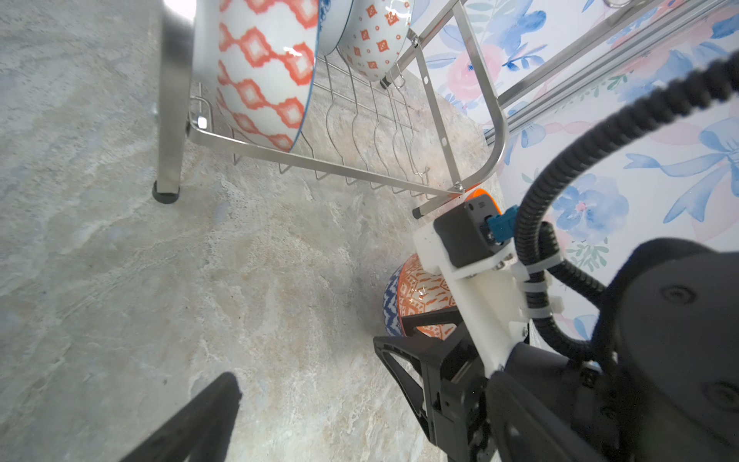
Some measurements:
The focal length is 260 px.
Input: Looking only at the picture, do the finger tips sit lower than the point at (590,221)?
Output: yes
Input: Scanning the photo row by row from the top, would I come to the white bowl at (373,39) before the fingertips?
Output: yes
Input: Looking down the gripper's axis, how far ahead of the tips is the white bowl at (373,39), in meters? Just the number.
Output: 0.250
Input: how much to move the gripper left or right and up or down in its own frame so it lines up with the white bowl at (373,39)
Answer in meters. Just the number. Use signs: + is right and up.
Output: 0.010, 0.135
